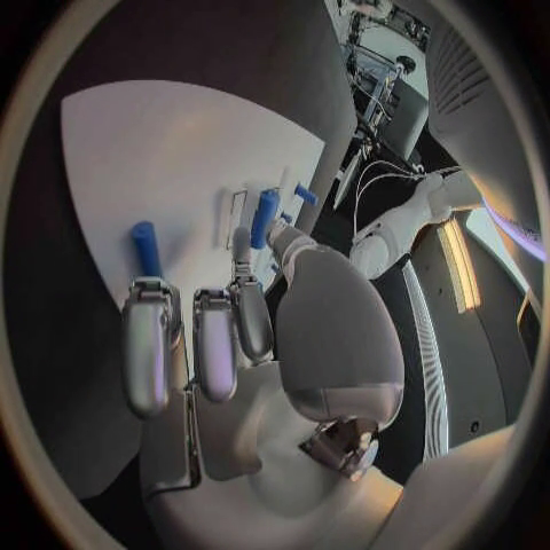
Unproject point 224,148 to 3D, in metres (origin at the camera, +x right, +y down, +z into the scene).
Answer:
(-0.039, -0.082, 0.107)

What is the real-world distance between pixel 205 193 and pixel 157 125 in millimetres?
61

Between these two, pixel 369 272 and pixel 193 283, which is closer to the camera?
pixel 193 283

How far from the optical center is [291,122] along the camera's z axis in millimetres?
160

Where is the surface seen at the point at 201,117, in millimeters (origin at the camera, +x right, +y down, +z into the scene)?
(-47, -84, 76)

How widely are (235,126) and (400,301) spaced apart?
2.504 meters

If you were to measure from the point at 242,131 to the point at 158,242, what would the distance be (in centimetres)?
10.2

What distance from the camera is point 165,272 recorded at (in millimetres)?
116

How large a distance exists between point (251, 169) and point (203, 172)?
0.202 feet

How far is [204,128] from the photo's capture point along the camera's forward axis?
84 mm

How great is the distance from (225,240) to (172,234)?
0.074 m

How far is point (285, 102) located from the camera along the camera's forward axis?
0.133 meters

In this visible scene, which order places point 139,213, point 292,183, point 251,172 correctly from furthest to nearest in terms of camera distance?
point 292,183 → point 251,172 → point 139,213

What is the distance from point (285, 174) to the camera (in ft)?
0.709

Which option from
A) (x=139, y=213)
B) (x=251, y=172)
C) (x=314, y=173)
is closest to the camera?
(x=139, y=213)

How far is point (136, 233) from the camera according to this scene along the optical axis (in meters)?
0.070

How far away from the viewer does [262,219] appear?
0.566 ft

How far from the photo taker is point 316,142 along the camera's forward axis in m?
0.254

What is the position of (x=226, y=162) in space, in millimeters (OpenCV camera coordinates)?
(-39, -77, 117)

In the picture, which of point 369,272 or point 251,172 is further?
point 369,272

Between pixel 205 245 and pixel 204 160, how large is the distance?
0.071 m

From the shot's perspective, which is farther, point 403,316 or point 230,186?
point 403,316

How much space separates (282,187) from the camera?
228mm
